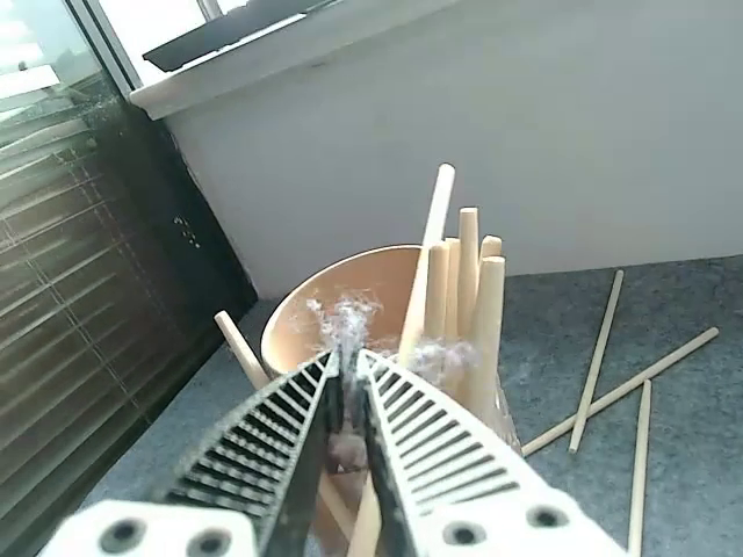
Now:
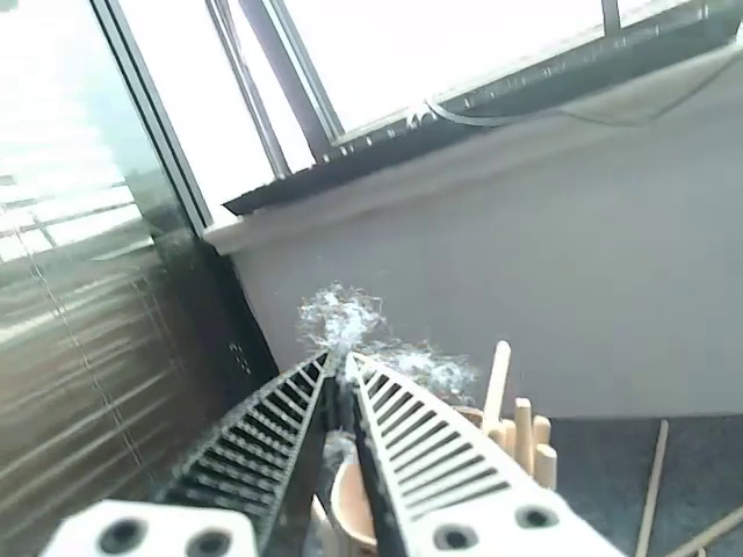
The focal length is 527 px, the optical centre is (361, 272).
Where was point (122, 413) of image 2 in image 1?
[62, 293]
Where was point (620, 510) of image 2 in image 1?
[571, 354]
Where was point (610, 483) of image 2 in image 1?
[562, 330]
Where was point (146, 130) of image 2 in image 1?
out of view
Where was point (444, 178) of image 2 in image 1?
[396, 14]
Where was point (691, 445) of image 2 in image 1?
[644, 291]
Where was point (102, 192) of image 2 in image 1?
[4, 46]
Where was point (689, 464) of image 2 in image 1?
[641, 309]
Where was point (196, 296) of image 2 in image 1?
[131, 167]
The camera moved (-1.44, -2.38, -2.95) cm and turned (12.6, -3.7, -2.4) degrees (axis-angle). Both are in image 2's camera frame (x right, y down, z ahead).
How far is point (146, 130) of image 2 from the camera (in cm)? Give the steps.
In image 1: out of view, so can't triangulate
Depth by eye ~ 66.5 cm
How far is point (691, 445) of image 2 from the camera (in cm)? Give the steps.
In image 1: (644, 291)
Lens distortion: small
Without the rotation = (644, 291) rotated by (-12.6, 3.7, 2.4) degrees = (697, 427)
Disparity in y = 427 - 445 = -18 px
Pixels from centre = 427 - 272 = 155 px
Depth = (focal length * move down - pixels from centre * move ahead) / disparity = (527 * (-2.38) - 155 * (-2.95)) / (-18) = (-1254.26 - (-457.25)) / (-18) = -797.01 / (-18) = 44.3 cm
